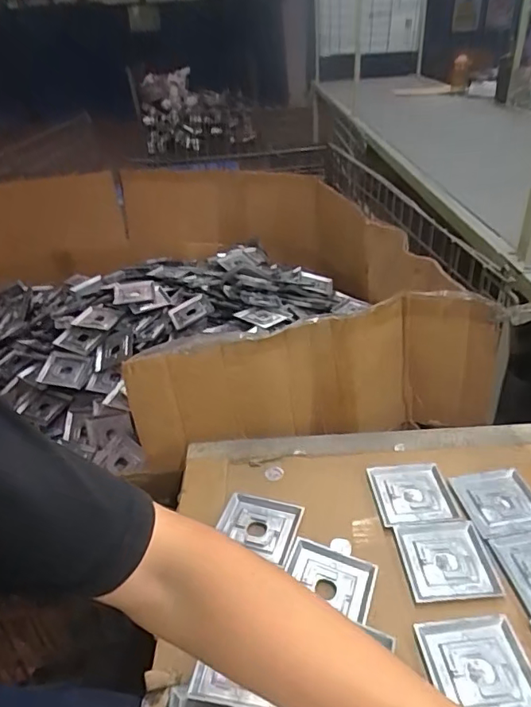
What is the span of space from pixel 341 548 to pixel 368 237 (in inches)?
29.58

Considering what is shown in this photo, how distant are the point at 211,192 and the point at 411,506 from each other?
113.0cm

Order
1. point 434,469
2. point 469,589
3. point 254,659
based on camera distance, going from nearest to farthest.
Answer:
point 254,659 → point 469,589 → point 434,469

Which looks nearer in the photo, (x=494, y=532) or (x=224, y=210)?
(x=494, y=532)

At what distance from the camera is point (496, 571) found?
1.752 ft

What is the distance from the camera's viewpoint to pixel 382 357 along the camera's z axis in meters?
0.779

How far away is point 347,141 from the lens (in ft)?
7.076

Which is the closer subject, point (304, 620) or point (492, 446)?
point (304, 620)

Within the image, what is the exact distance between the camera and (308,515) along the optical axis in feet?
2.016

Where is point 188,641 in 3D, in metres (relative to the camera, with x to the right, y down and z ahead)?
(-0.049, 0.184, 0.328)

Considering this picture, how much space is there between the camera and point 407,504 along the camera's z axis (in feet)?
2.013

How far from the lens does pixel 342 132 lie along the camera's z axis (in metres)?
2.207

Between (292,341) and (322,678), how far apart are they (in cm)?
47.2

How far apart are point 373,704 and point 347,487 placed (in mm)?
357

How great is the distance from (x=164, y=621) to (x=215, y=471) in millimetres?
349

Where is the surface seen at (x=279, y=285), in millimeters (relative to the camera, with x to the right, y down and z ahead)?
(32, -156, 1177)

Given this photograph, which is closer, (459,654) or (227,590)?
(227,590)

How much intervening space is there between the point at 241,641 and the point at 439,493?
37.8 centimetres

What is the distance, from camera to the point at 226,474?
2.204 feet

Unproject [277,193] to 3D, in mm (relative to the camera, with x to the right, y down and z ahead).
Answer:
(31, -431, 1385)

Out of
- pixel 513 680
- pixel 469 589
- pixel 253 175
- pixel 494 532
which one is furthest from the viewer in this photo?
pixel 253 175

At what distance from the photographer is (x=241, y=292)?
44.77 inches

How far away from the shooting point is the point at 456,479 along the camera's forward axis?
2.065 ft
